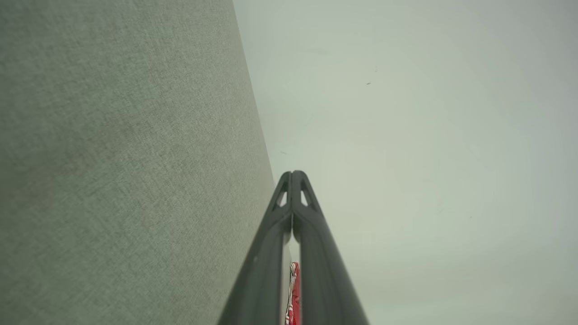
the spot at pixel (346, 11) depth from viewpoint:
41.3 centimetres.
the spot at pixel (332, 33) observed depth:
43.4 centimetres.
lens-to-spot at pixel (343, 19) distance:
42.1 centimetres.
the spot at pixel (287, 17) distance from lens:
42.6 centimetres.
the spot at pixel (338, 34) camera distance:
43.5 centimetres.
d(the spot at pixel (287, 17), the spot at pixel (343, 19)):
11.1 centimetres.
